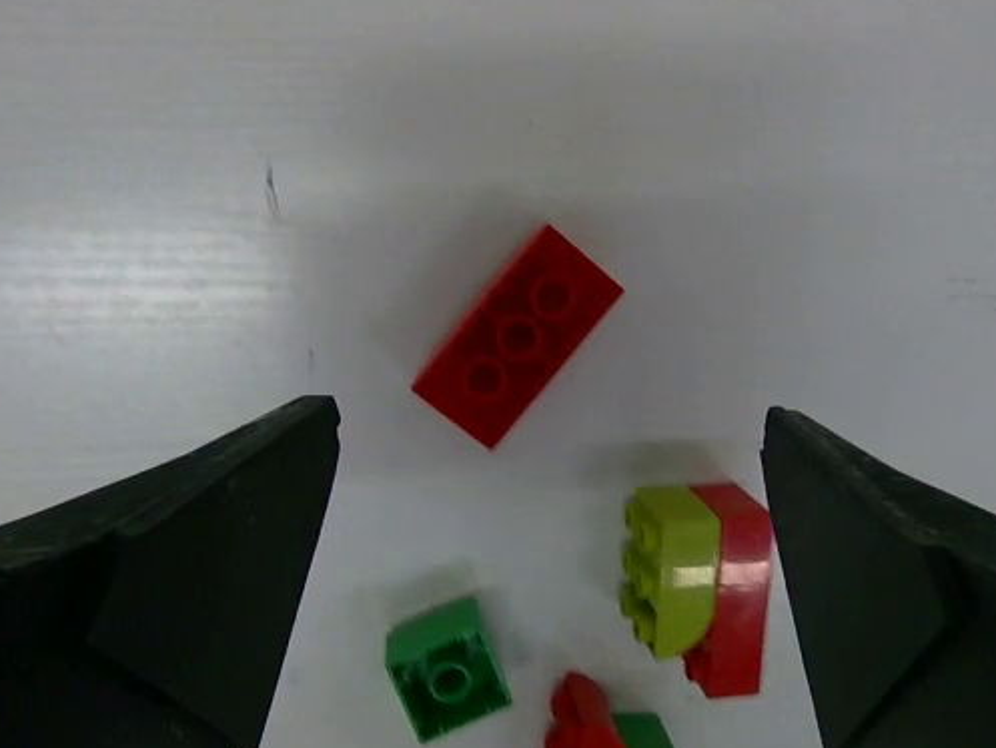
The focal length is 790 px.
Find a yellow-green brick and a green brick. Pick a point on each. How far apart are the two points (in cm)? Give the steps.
Yellow-green brick: at (672, 548), depth ≈ 24.5 cm
Green brick: at (441, 662), depth ≈ 24.3 cm
Gap in the image plane ≈ 8.0 cm
Depth gap = 24.5 - 24.3 = 0.2 cm
Straight-line distance = √(gap in the image plane² + depth gap²) = √(8.0² + 0.2²) = 8.0 cm
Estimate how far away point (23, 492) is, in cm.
23.2
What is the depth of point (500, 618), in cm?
27.3
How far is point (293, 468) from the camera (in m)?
0.130
